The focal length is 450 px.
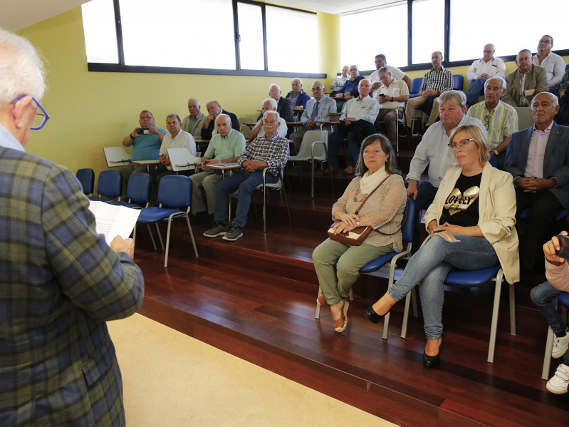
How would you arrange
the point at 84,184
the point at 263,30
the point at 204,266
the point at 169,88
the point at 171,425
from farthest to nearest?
the point at 263,30, the point at 169,88, the point at 84,184, the point at 204,266, the point at 171,425

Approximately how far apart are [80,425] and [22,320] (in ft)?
0.91

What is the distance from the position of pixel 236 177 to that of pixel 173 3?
3.83m

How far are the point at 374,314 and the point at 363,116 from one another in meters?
3.87

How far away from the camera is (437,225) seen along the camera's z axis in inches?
107

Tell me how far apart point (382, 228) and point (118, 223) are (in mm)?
1933

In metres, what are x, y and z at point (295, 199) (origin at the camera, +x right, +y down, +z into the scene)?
(0.12, -0.17, 5.29)

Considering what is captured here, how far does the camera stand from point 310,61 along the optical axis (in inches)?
367

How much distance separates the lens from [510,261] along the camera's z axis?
246 centimetres

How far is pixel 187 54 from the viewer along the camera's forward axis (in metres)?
7.29

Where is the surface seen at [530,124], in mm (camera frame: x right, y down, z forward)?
(2371, -858, 4423)

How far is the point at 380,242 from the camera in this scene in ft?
9.29

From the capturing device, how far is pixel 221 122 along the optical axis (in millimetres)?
5330

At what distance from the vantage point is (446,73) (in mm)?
6559

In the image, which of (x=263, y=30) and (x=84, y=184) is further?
(x=263, y=30)

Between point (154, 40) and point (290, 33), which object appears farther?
point (290, 33)

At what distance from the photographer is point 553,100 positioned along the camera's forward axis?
3.19 m

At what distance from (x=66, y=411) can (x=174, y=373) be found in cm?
172

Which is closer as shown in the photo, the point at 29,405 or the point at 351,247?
the point at 29,405

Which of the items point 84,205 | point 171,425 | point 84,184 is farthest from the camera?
point 84,184

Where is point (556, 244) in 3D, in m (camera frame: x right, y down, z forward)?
(0.95, 0.11, 1.60)

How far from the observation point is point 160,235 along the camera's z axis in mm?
4698

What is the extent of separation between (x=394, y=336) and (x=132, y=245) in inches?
77.5
